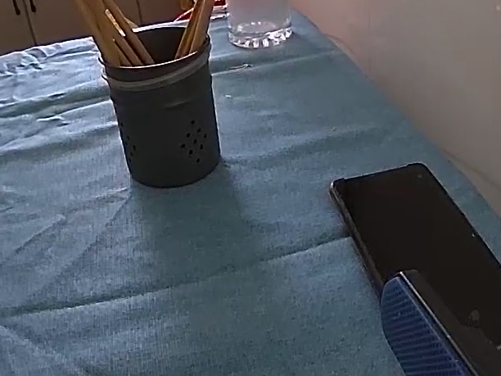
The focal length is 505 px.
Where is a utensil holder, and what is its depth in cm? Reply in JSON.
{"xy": [170, 112], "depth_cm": 34.4}
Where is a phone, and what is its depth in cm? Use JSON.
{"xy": [427, 243], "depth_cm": 26.9}
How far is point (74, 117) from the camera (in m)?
0.49
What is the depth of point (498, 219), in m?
0.28
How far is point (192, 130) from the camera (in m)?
0.36
